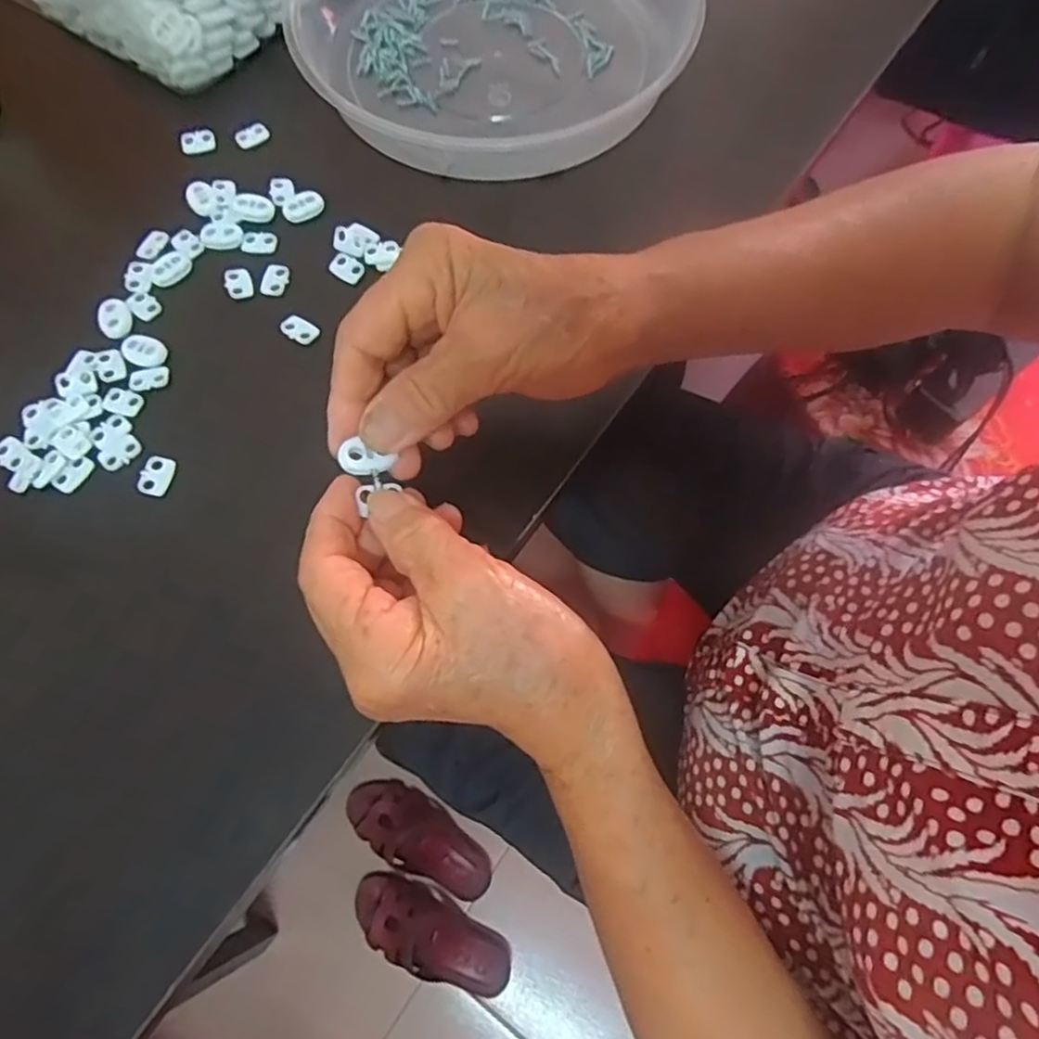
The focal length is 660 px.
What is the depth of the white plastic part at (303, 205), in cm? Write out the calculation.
Edges: (281, 207), (324, 207)
Physical size ≈ 2.4 cm
Apparent size = 324 - 281 = 43 px
Distance = focal length × physical size / apparent size = 660 × 2.4 / 43 = 36.8 cm
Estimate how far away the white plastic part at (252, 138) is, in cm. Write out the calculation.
Edges: (236, 144), (268, 129)
Physical size ≈ 2.1 cm
Apparent size = √((268 - 236)² + (144 - 129)²) = 35 px
Distance = focal length × physical size / apparent size = 660 × 2.1 / 35 = 39.6 cm
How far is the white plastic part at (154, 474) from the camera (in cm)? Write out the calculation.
Edges: (162, 456), (151, 497)
Physical size ≈ 1.9 cm
Apparent size = √((162 - 151)² + (497 - 456)²) = 42 px
Distance = focal length × physical size / apparent size = 660 × 1.9 / 42 = 29.9 cm
